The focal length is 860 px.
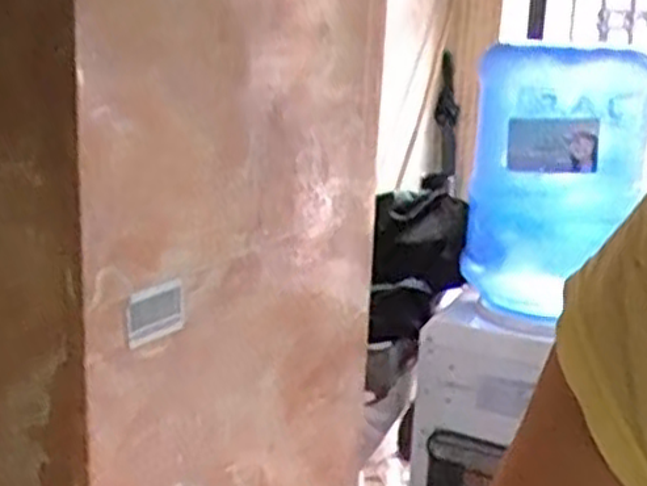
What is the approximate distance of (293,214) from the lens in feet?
2.457

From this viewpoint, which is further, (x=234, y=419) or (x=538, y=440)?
(x=234, y=419)

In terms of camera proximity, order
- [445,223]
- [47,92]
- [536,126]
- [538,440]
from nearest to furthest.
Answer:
[538,440]
[47,92]
[536,126]
[445,223]

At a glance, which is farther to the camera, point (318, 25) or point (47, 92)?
point (318, 25)

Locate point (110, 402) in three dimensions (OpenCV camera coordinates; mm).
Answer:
(-144, 108, 577)

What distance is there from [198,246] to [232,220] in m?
0.040

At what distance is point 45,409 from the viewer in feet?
1.865

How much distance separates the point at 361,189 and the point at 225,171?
23.8cm

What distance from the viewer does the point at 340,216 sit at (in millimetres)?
823

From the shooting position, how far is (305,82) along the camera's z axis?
28.89 inches

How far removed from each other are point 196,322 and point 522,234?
81.4 centimetres

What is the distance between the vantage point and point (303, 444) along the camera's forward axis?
824 millimetres

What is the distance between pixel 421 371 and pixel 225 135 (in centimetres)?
75.7

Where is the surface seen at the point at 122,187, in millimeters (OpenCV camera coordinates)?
(-134, -37, 570)

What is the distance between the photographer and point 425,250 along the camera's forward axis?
1.545 meters

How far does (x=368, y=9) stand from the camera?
32.27 inches

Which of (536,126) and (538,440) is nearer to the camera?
(538,440)

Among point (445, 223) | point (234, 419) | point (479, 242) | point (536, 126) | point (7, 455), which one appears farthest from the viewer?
point (445, 223)

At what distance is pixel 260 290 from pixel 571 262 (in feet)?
2.574

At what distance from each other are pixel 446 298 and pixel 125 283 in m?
0.935

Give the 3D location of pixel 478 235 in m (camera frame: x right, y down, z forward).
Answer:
(0.237, -0.011, 1.334)

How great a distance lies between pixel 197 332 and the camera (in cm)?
65.3

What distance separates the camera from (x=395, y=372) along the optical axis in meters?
1.343
